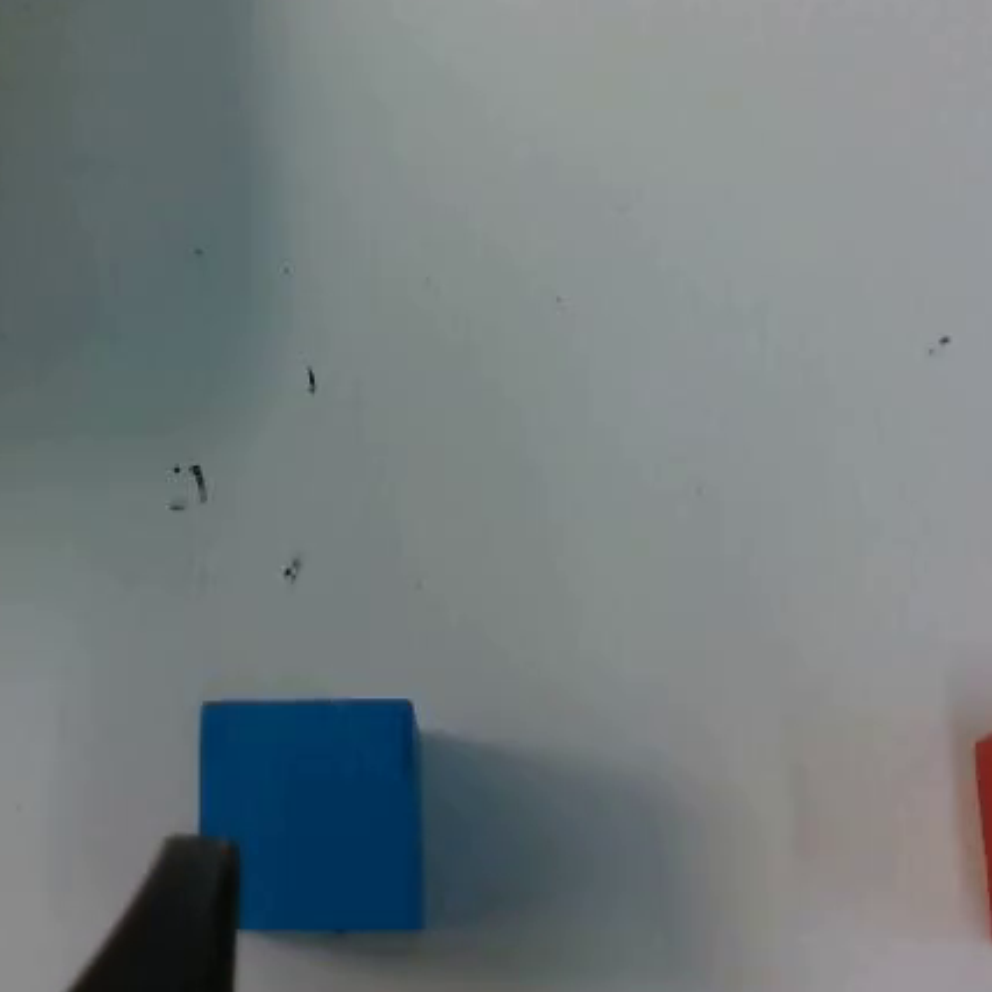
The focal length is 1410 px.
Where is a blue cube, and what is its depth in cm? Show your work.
Position in the image: (308, 781)
Opposite edges: (312, 702), (312, 930)
Apparent size = 930 - 702 = 228 px
Real size ≈ 5.0 cm
Distance = focal length * real size / apparent size = 1410 * 5.0 / 228 = 30.9 cm
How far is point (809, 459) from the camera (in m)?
0.370
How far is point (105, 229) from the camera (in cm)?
41.8
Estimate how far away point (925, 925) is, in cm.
33.6
